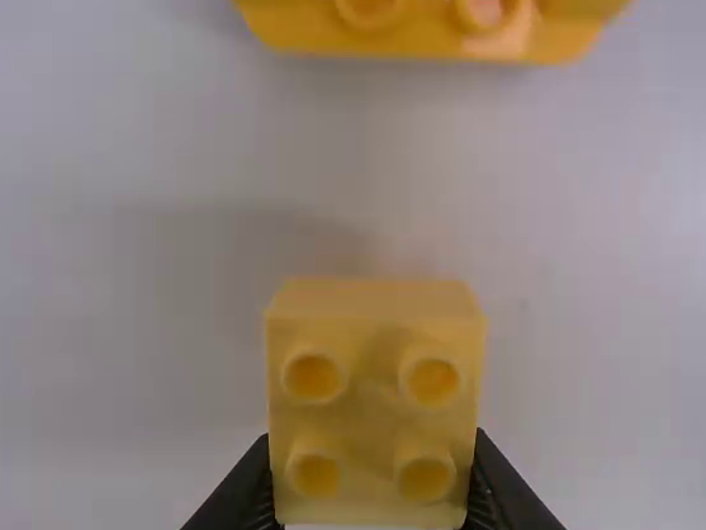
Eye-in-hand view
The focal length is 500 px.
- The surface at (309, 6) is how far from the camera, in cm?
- about 6.7 centimeters
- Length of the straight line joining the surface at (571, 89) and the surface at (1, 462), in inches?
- about 6.0 inches
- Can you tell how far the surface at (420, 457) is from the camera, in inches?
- about 2.9 inches
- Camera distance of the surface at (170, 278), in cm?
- about 10.4 centimeters
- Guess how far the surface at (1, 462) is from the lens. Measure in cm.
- about 12.0 centimeters
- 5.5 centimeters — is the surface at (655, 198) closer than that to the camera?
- no
